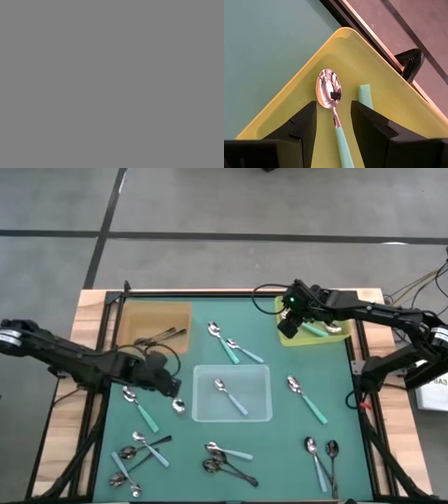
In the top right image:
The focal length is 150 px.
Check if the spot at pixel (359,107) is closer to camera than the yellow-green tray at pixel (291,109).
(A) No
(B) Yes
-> (B)
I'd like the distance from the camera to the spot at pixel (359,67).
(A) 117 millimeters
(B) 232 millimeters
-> (B)
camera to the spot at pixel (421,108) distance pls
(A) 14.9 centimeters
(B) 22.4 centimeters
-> (B)
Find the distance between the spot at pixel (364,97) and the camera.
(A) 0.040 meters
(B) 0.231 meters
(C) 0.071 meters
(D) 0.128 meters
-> (B)
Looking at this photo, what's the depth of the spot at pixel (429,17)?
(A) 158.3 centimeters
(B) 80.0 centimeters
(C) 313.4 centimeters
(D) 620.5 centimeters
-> (A)
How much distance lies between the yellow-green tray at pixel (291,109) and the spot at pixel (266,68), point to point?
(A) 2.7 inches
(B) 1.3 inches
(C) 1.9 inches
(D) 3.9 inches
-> (A)
